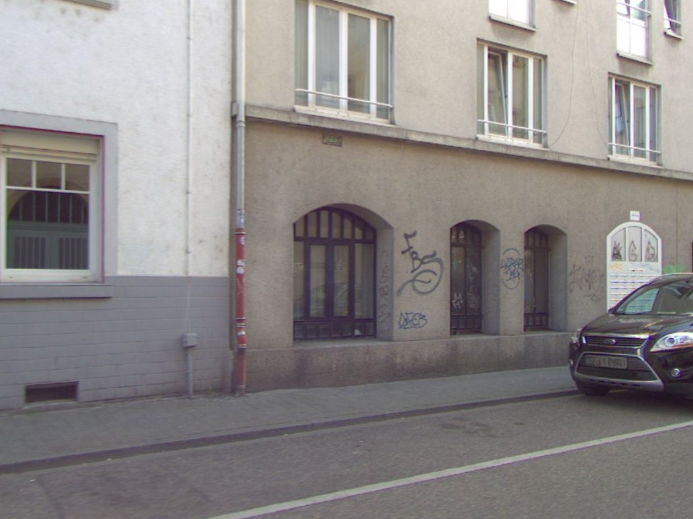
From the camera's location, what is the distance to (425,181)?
9.78 metres

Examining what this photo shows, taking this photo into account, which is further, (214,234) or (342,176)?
(342,176)

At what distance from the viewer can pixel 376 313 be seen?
372 inches

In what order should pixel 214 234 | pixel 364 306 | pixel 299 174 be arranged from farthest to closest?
1. pixel 364 306
2. pixel 299 174
3. pixel 214 234

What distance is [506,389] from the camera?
346 inches

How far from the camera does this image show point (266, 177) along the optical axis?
8.14 metres

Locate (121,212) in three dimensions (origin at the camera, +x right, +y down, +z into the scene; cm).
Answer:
(-258, -52, 690)

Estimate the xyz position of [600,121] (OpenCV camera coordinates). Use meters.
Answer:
(4.64, -2.45, 12.28)

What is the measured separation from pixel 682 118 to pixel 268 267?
10.3m

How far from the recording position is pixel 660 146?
13466mm

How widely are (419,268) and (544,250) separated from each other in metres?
3.39

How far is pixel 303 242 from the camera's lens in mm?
8852

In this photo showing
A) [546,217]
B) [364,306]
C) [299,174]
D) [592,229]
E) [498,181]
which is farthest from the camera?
[592,229]

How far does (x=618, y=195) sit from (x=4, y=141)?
1085cm

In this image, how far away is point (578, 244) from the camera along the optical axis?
39.1 feet

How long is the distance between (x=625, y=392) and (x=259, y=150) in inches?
229

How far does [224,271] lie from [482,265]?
4.87m

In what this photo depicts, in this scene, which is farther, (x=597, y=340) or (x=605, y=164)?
(x=605, y=164)

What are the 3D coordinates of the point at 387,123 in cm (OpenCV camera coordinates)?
(56, -189, 919)

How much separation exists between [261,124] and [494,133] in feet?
14.7

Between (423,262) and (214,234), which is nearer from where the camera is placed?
(214,234)

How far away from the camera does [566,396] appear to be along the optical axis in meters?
8.67

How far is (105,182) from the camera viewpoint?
6.80 meters
